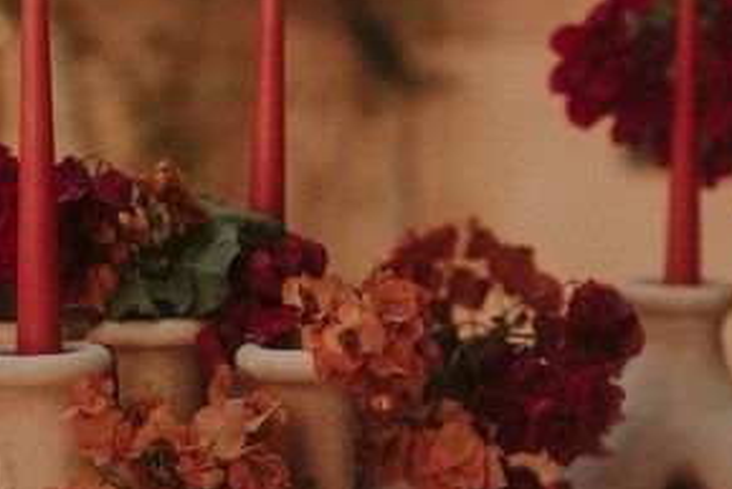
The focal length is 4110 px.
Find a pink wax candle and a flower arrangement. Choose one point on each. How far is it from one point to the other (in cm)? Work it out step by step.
Pink wax candle: pixel (36, 163), depth ≈ 188.8 cm
Flower arrangement: pixel (472, 371), depth ≈ 207.9 cm
Difference across the image ≈ 22.4 cm
Depth difference = 207.9 - 188.8 = 19.1 cm
Straight-line distance = √(difference across the image² + depth difference²) = √(22.4² + 19.1²) = 29.4 cm
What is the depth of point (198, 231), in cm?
199.8
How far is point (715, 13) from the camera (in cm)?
239.3
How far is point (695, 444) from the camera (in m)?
2.33
